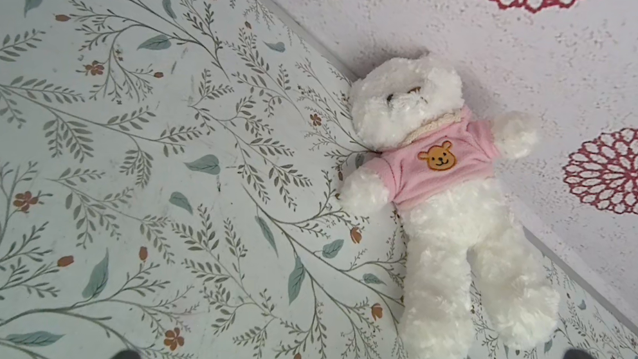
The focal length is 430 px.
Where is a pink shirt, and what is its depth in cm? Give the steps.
Position in the image: (437, 176)
Edges: (389, 191), (491, 134)
Size in the image = √((491 − 389)² + (191 − 134)²) = 117 px
Physical size ≈ 12.5 cm
Depth = focal length × physical size / size in the image = 430 × 12.5 / 117 = 45.9 cm
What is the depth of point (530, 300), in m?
0.40
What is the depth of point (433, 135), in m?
0.47
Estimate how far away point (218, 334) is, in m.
0.34
